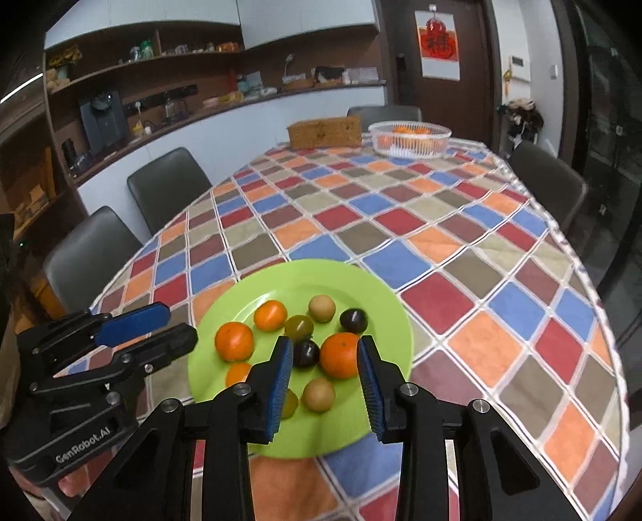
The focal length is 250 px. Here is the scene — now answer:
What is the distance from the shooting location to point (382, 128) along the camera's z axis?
71.5 centimetres

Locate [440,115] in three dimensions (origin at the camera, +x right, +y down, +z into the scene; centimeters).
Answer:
(100.4, -139.2, 164.0)

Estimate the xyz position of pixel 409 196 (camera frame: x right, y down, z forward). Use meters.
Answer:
(0.162, -0.153, 0.439)

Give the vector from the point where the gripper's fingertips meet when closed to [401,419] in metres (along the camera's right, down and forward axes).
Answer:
(0.024, 0.010, -0.061)

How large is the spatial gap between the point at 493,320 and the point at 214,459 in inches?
10.74

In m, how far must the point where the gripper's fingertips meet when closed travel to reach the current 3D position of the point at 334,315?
0.123

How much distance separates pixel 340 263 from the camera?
0.940ft

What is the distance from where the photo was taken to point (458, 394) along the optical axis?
6.84 inches

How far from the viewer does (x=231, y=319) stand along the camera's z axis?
255mm

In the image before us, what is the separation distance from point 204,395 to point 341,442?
126mm

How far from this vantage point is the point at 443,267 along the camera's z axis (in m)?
0.289

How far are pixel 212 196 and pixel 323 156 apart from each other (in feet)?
1.155

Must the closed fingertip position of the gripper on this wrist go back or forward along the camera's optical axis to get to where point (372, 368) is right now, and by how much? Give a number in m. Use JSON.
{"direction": "back", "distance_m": 0.037}

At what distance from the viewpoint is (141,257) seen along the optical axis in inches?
17.01

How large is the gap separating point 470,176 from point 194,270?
62.7cm

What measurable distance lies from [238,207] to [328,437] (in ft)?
1.591

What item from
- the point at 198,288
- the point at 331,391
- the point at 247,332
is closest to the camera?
the point at 331,391

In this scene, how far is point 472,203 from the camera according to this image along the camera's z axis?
397 millimetres

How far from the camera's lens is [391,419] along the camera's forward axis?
0.068 metres

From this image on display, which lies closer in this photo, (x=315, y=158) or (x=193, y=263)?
(x=193, y=263)

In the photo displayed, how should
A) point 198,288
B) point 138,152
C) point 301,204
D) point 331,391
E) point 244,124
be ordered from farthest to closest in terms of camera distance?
point 244,124 → point 138,152 → point 301,204 → point 198,288 → point 331,391

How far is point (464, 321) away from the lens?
226mm

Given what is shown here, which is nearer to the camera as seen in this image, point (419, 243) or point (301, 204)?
point (419, 243)

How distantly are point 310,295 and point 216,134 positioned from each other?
1360 mm

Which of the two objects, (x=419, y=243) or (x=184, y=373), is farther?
(x=419, y=243)

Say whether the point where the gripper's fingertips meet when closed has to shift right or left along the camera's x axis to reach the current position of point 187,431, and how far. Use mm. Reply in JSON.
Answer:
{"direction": "left", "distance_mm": 46}

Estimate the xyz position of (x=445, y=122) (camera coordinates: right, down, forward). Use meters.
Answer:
(1.056, -1.345, 1.662)
